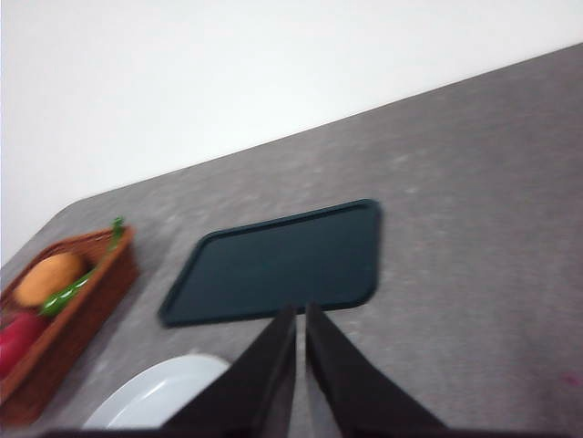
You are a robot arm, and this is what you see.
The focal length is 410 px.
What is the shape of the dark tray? The dark tray is rectangular with rounded corners.
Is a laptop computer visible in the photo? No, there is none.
Relative to where the hand is now, is the dark tray at (283, 259) left or right? left
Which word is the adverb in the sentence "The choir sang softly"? The adverb in that sentence is "softly".
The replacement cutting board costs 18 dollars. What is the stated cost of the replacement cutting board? The replacement cutting board costs 18 dollars.
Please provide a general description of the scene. The photo shows a grey surface holding a dark, shallow tray with nothing in it. To the left is a brown container with red, green and orange-brown items inside, and a white dish is partly visible near the bottom. Dark gripper fingers extend into view from the lower edge.
